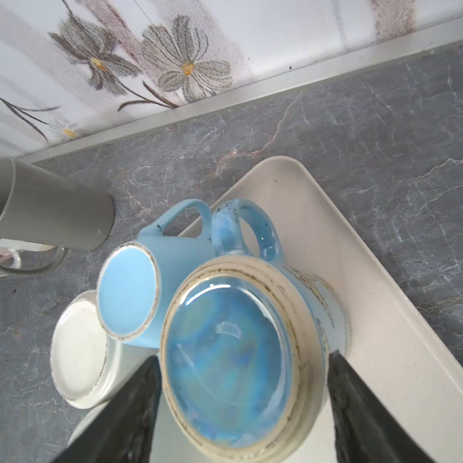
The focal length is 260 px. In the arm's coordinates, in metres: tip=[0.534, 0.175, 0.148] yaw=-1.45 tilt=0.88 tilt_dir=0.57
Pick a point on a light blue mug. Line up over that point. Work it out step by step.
Light blue mug: at (128, 296)
Spot straight below the gripper: (256, 367)
Gap right in the image ≈ -0.093 m
Gap up in the image ≈ 0.028 m
Image right, in the arm's axes = (cos(yaw), sin(yaw)) = (cos(-1.45), sin(-1.45)) = (0.121, -0.993)
Image up, in the arm's axes = (-sin(yaw), cos(yaw)) = (0.993, 0.121)
Move = gap right × image right + gap up × image up = -0.093 × (0.121, -0.993) + 0.028 × (0.993, 0.121) = (0.017, 0.096) m
Goal = tip + move = (0.534, 0.175) + (0.017, 0.096) = (0.551, 0.271) m
Distance to move = √(0.017² + 0.096²) = 0.097 m
Lined up before the move (within 0.02 m)? 0.097 ≥ 0.02, so no
